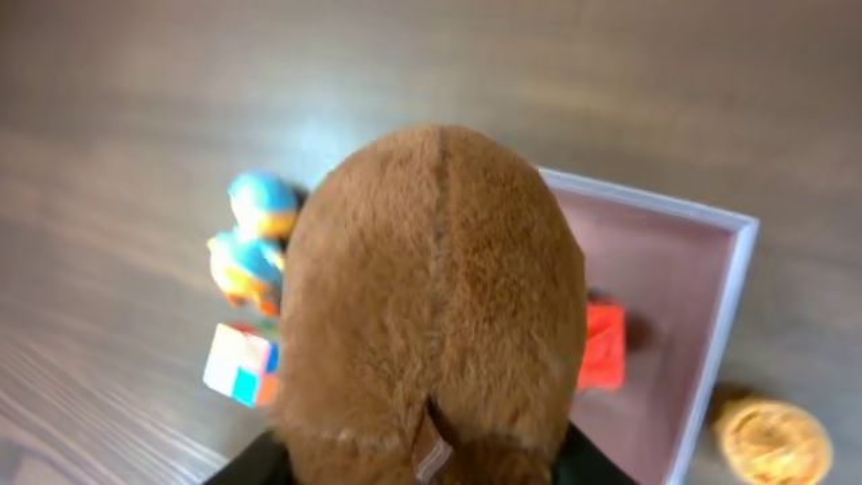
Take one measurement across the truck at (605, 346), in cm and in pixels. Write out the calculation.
Actual size ≈ 4.8 cm
Opposite edges: (600, 387), (611, 301)
Size in the image = √((611 − 600)² + (387 − 301)²) = 87 px
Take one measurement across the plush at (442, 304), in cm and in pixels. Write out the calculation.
Actual size ≈ 6.1 cm
Opposite edges: (283, 304), (585, 304)
Size in the image = 585 − 283 = 302 px
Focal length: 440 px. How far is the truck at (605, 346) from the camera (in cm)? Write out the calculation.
Distance = focal length × actual size ÷ size in the image = 440 × 4.8 ÷ 87 = 24.3 cm
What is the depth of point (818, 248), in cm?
27.8
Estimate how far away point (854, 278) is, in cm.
27.1
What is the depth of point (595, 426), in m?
0.303
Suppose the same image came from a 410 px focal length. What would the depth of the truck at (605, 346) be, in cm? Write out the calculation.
Distance = focal length × actual size ÷ size in the image = 410 × 4.8 ÷ 87 = 22.6 cm
